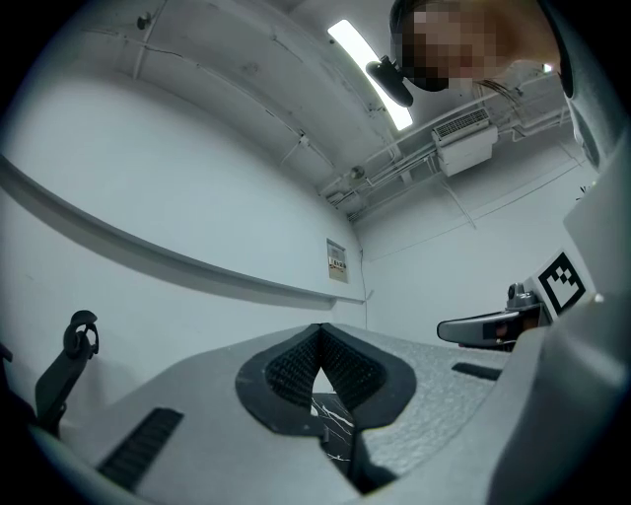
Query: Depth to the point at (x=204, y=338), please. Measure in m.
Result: 0.751m
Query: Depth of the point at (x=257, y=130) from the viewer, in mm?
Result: 1436mm
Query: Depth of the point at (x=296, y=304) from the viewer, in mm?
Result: 1423mm
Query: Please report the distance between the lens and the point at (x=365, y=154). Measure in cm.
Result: 198.0cm
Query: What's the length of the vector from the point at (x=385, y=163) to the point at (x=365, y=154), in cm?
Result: 36.6cm
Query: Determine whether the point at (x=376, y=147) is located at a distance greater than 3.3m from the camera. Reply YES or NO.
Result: NO
